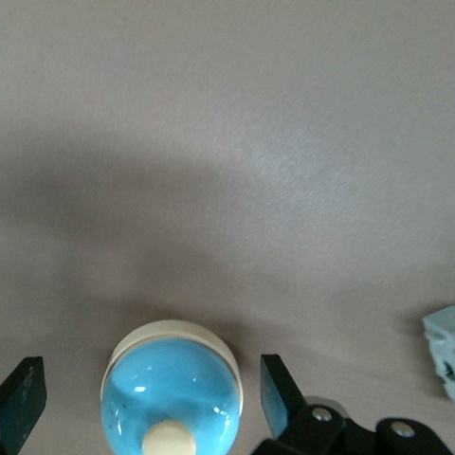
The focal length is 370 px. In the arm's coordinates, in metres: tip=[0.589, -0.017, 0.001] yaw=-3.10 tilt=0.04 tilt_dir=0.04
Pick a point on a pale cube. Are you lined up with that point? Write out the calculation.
Pale cube: pixel (454, 355)
Spot straight below the gripper: (152, 362)
Gap right in the picture: about 0.125 m
Gap up in the picture: about 0.008 m
Picture right, in the arm's axes = (cos(yaw), sin(yaw)) = (cos(-3.10), sin(-3.10)) = (-0.999, -0.042)
Picture up, in the arm's axes = (-sin(yaw), cos(yaw)) = (0.042, -0.999)
Move = gap right * picture right + gap up * picture up = 0.125 * (-0.999, -0.042) + 0.008 * (0.042, -0.999) = (-0.125, -0.013) m
Goal = tip + move = (0.589, -0.017) + (-0.125, -0.013) = (0.464, -0.030) m
Distance to move = sqrt((-0.125)^2 + (-0.013)^2) = 0.126 m
Lined up (within 0.02 m)? 0.126 >= 0.02, so no
